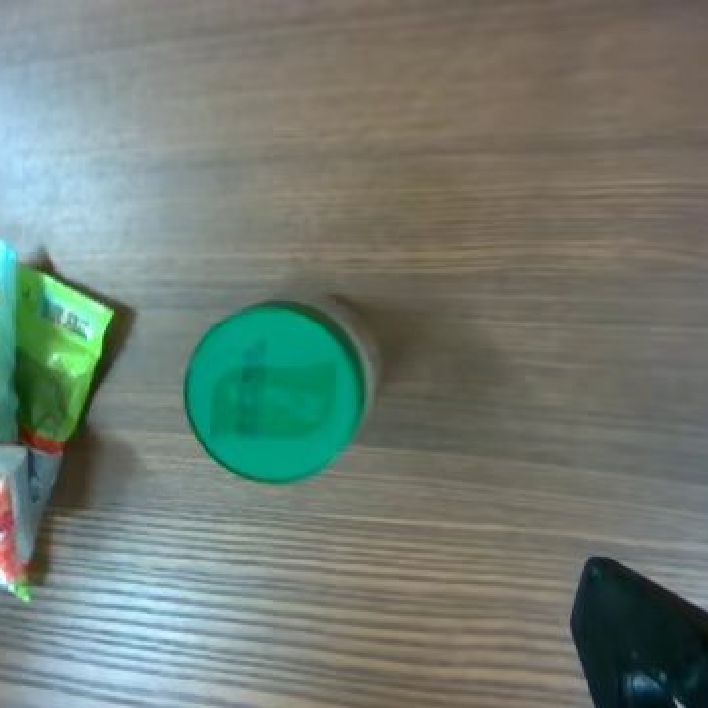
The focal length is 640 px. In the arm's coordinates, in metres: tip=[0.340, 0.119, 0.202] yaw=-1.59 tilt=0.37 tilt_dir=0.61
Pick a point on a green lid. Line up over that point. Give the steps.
Green lid: at (276, 372)
Spot straight below the gripper: (353, 407)
Gap right in the image ≈ -0.027 m
Gap up in the image ≈ 0.011 m
Image right, in the arm's axes = (cos(yaw), sin(yaw)) = (cos(-1.59), sin(-1.59)) = (-0.019, -1.000)
Image up, in the arm's axes = (-sin(yaw), cos(yaw)) = (1.000, -0.019)
Move = gap right × image right + gap up × image up = -0.027 × (-0.019, -1.000) + 0.011 × (1.000, -0.019) = (0.012, 0.027) m
Target = tip + move = (0.340, 0.119) + (0.012, 0.027) = (0.352, 0.146) m
Distance to move = √(0.012² + 0.027²) = 0.030 m
Lined up before moving (within 0.02 m)? 0.030 ≥ 0.02, so no
